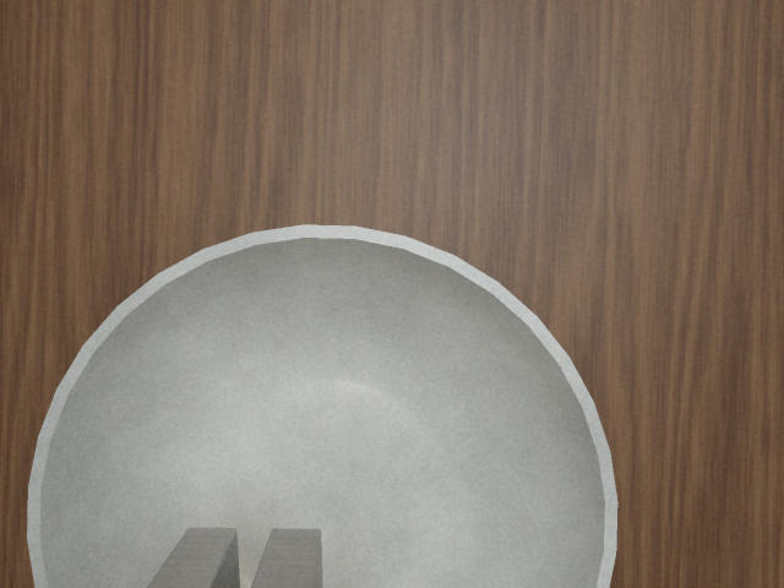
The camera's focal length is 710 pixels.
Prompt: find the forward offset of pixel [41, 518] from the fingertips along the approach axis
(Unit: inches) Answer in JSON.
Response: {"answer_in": 1.0}

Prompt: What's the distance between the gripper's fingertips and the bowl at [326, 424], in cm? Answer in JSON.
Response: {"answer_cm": 6.1}

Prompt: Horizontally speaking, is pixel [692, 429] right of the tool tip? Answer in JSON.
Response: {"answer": true}

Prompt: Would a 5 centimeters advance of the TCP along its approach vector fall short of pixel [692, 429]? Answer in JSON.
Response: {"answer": true}

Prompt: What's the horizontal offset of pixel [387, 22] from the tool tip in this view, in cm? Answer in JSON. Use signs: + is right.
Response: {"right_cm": 2.3}

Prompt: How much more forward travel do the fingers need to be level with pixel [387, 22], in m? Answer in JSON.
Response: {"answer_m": 0.087}

